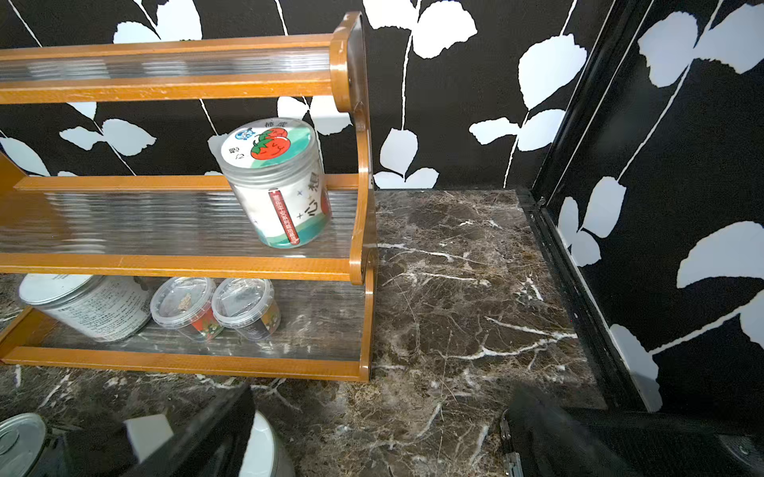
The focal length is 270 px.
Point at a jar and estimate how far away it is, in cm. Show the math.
Pixel: (269, 158)
Edges: (240, 203), (321, 158)
Apparent span = sqrt((321 - 240)^2 + (203 - 158)^2) = 93 px
True span: about 7.9 cm
Depth = focal length * true span / apparent span = 270 * 7.9 / 93 = 22.9 cm
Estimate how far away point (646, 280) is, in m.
0.348
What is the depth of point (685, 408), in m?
0.298
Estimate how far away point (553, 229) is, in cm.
53.5
